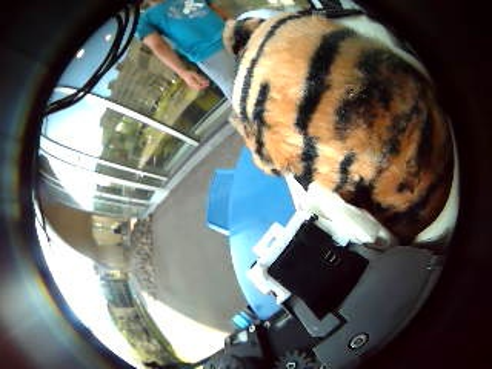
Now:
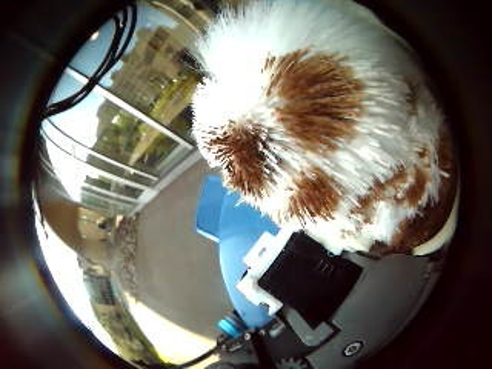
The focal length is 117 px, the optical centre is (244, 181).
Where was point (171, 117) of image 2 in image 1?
[174, 117]
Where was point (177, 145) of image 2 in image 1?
[183, 143]
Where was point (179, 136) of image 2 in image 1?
[184, 134]
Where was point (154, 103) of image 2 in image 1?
[156, 106]
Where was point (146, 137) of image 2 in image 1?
[152, 140]
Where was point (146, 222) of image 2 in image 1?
[160, 222]
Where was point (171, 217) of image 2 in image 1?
[183, 215]
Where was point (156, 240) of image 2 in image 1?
[170, 238]
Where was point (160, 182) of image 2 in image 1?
[170, 181]
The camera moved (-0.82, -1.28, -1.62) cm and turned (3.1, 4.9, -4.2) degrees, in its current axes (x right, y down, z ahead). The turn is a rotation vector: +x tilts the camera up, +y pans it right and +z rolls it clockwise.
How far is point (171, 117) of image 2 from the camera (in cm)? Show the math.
In image 1: (174, 117)
Lens distortion: too large to triangulate
Depth ≈ 128.5 cm
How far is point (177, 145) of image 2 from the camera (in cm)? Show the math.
In image 1: (183, 143)
Lens distortion: too large to triangulate
Depth ≈ 165.2 cm
